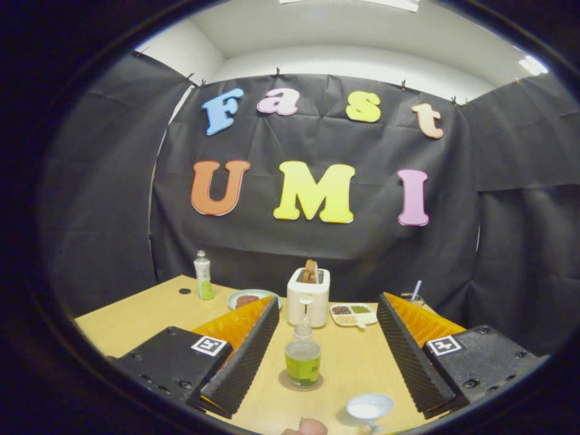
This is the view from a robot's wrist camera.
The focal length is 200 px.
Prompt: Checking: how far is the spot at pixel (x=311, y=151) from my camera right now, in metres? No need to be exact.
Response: approximately 0.85 metres

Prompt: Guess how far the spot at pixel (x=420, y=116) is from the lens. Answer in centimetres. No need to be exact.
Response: approximately 75 centimetres

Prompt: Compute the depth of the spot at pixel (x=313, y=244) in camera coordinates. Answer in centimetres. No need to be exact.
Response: approximately 79 centimetres

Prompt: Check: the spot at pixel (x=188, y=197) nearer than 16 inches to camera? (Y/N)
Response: N

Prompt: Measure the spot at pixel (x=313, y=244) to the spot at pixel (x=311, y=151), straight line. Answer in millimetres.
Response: approximately 481 millimetres

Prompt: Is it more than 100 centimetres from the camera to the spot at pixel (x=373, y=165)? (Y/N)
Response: N

